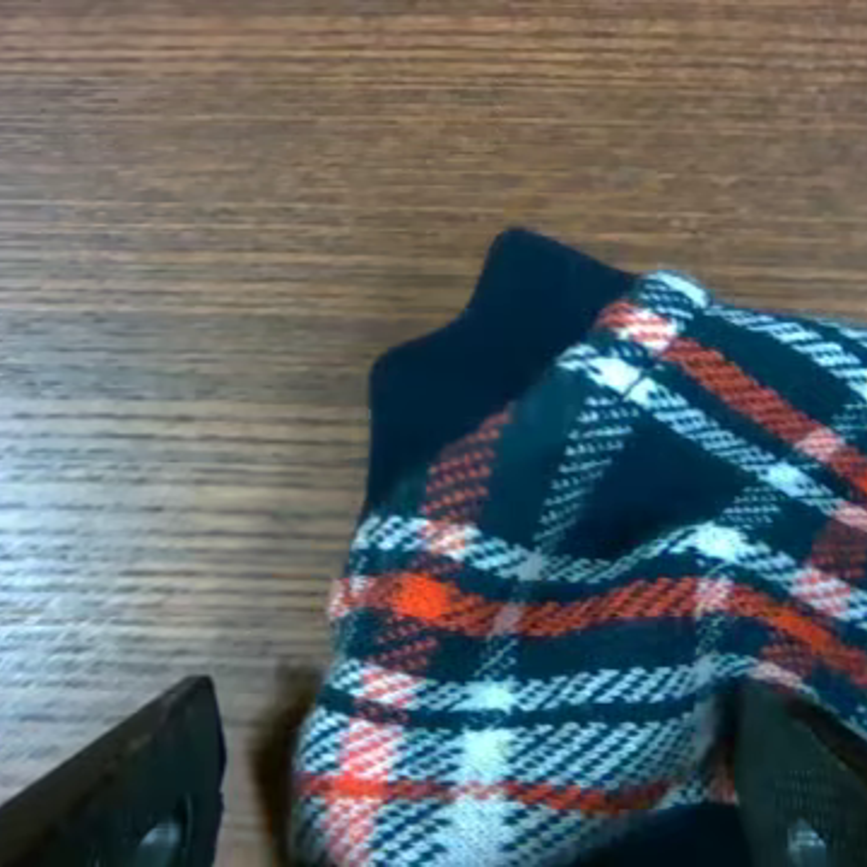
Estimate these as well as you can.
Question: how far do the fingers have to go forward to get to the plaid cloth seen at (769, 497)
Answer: 2.1cm.

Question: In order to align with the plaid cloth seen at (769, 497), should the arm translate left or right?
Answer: Right.

